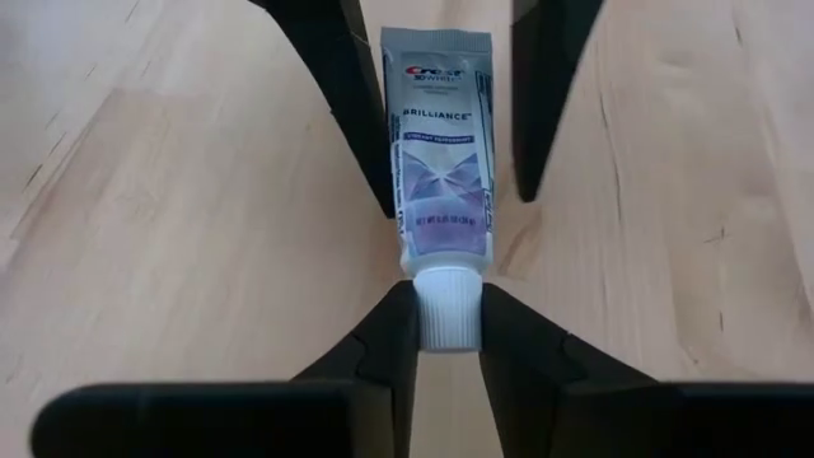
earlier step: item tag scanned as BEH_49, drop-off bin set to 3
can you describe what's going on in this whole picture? a small tube of crest toothpaste is in the middle of the view with its white cap pointing down toward the bottom of the frame. black gripper fingers are around it, coming in from the top and bottom. behind it is a light wooden surface with some visible grain and dark marks.
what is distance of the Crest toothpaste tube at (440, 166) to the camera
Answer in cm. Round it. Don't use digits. eleven centimetres
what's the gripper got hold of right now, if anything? a small crest toothpaste tube
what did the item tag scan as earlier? the item tag scanned as BEH_49.
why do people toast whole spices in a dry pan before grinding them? the heat brings out their oils and makes them smell and taste stronger.
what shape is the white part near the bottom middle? a short ridged cylinder
